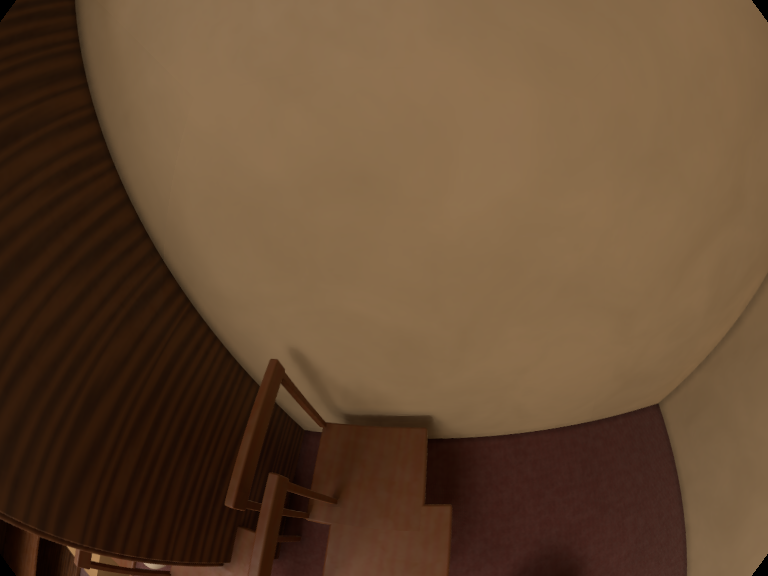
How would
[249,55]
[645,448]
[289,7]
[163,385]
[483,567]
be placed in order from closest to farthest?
[289,7]
[249,55]
[163,385]
[483,567]
[645,448]

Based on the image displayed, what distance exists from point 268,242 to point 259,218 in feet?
0.201

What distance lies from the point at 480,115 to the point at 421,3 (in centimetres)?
20.1

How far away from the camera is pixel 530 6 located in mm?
221

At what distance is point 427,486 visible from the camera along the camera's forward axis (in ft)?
3.880

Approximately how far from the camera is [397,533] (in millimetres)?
719

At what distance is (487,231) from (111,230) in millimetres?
868

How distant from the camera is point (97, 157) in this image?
366 millimetres

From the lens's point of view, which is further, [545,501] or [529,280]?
[545,501]

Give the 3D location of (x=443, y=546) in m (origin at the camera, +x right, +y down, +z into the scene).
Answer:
(0.204, 0.884, 0.660)

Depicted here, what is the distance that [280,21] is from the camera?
272 mm

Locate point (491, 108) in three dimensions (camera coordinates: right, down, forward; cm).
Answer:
(16.7, -27.8, 35.3)

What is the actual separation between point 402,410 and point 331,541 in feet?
2.045

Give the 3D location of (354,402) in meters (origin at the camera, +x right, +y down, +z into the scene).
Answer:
(-0.122, 0.475, 1.097)

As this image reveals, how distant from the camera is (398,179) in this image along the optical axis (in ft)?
1.501

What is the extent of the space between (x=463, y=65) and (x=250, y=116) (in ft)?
1.170

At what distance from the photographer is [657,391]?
1003mm

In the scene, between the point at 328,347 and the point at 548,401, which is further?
the point at 548,401

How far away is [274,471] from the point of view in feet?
3.591

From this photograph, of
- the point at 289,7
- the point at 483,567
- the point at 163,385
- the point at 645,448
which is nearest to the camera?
the point at 289,7

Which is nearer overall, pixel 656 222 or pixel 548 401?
pixel 656 222

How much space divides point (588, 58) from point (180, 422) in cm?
127.8

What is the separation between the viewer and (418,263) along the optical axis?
579mm
